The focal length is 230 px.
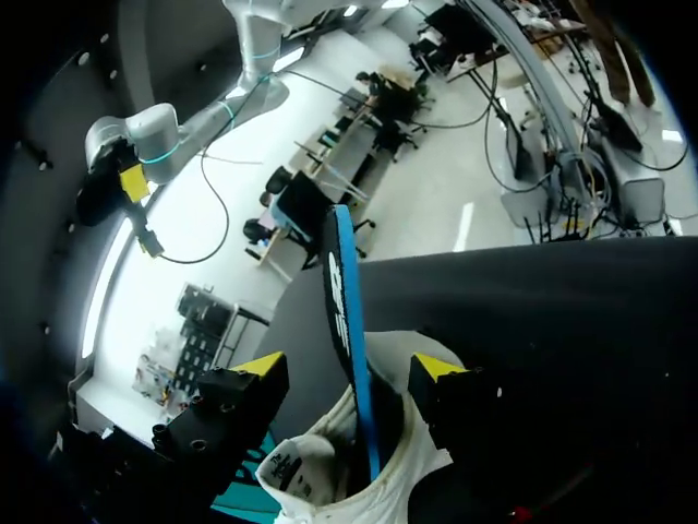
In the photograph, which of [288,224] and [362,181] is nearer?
[288,224]

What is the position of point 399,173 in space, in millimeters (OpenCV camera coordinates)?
(596, -1128, 2528)

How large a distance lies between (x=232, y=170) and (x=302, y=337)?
10.069 ft

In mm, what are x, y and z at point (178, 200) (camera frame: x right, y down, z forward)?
(-2263, -897, 2332)

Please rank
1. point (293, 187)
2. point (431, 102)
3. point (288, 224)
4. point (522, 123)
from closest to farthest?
point (522, 123) → point (293, 187) → point (288, 224) → point (431, 102)

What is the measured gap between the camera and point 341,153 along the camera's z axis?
3.40 m

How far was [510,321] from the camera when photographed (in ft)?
0.52

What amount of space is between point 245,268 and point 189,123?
2.63m

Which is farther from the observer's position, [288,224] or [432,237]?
[288,224]

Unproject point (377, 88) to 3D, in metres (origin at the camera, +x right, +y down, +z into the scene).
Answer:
(0.378, -2.383, 2.370)

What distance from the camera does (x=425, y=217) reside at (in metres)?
1.70

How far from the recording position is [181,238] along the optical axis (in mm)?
2360

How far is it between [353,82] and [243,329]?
492.2 centimetres

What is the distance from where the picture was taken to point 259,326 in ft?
9.29

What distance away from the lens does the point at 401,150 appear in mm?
2883

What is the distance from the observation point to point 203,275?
2492 mm

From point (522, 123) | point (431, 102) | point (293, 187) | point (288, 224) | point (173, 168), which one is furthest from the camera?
point (431, 102)

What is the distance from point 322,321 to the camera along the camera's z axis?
0.45 metres

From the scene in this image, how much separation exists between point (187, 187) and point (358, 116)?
2755mm

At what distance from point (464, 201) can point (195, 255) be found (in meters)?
2.95

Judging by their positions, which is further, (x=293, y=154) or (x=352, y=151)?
(x=352, y=151)

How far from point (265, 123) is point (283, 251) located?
2.06m

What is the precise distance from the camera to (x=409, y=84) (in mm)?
2841
